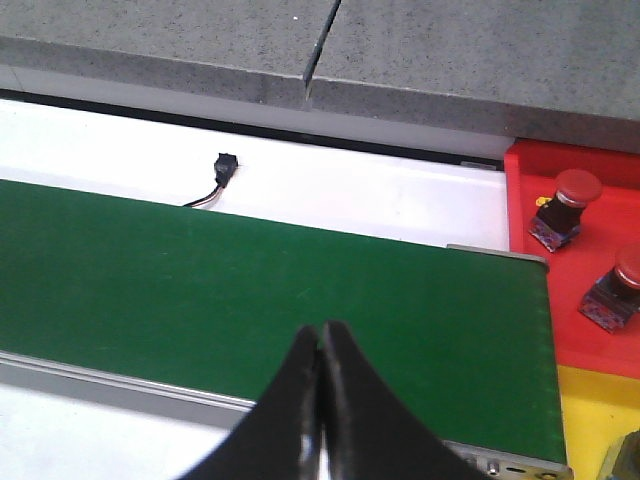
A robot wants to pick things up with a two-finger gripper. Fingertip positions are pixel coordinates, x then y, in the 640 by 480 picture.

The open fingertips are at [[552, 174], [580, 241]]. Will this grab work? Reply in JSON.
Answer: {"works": true}

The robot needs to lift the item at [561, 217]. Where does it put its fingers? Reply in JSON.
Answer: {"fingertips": [[534, 193], [598, 223]]}

